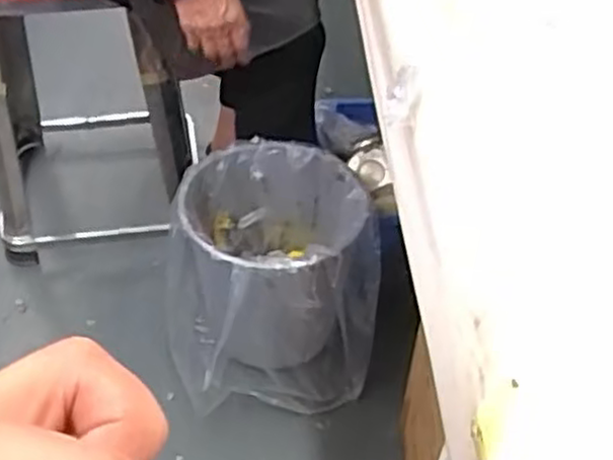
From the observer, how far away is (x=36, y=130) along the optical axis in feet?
5.520

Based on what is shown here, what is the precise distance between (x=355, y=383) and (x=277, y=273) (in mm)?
287

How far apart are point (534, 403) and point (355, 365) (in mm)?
929

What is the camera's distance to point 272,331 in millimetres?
1059

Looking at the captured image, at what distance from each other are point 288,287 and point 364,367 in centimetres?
23.3

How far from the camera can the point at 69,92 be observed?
78.61 inches

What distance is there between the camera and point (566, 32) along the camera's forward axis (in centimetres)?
46.8

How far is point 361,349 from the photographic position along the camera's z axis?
1.155m

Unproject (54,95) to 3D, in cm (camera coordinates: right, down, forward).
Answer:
(-68.3, -35.7, 202.1)

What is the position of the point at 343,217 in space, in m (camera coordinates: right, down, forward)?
(0.054, -0.016, 1.125)

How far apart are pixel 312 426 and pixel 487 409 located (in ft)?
3.005

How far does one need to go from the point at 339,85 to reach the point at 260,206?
61.0cm

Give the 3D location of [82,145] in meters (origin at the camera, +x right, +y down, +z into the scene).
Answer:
(-0.518, -0.191, 1.721)

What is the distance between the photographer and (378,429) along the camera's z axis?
1.159 metres

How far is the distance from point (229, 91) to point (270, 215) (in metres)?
0.261

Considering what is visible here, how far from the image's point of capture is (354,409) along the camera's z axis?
1.170 meters

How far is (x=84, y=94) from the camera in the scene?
198.3cm

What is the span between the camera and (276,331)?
106.0 cm
